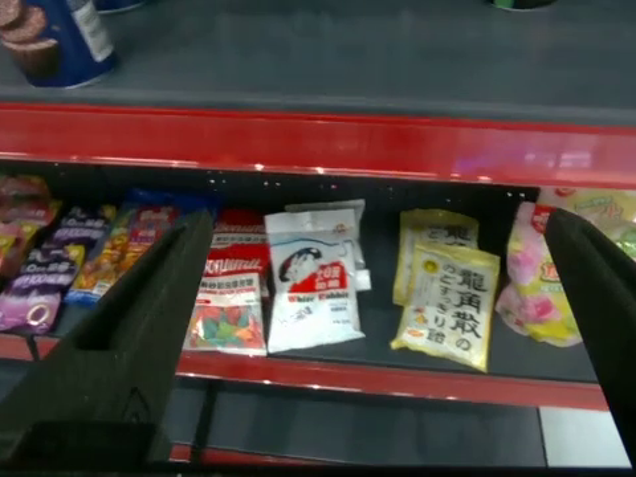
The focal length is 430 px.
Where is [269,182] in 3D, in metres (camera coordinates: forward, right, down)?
(0.785, -0.082, -0.099)

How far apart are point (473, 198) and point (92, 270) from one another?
638 millimetres

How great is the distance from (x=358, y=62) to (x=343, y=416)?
0.816 metres

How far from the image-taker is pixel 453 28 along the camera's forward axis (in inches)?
14.14

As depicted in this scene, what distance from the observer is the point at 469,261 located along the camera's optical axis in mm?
679

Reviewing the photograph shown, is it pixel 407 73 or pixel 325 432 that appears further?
pixel 325 432

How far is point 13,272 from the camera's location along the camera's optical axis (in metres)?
0.772

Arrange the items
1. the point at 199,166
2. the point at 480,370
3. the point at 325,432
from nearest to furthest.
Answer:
the point at 199,166 → the point at 480,370 → the point at 325,432

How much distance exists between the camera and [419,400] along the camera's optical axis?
3.128 ft

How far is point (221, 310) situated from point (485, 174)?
1.568 feet

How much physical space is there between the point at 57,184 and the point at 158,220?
251 millimetres

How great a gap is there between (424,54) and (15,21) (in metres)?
0.276

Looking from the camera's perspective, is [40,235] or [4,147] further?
[40,235]

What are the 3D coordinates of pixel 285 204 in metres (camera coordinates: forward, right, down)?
(0.810, -0.056, -0.061)

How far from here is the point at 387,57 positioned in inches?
13.12

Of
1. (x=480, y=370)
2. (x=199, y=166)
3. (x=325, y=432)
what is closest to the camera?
(x=199, y=166)

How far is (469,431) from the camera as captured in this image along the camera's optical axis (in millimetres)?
910

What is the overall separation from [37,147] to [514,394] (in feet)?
2.029

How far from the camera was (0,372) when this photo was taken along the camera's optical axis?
1.107 metres

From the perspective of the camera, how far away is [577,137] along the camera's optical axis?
0.269 m

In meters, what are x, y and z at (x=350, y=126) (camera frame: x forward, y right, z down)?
(0.289, 0.023, -0.073)

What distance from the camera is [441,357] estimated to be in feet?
1.984

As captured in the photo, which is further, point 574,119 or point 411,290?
point 411,290
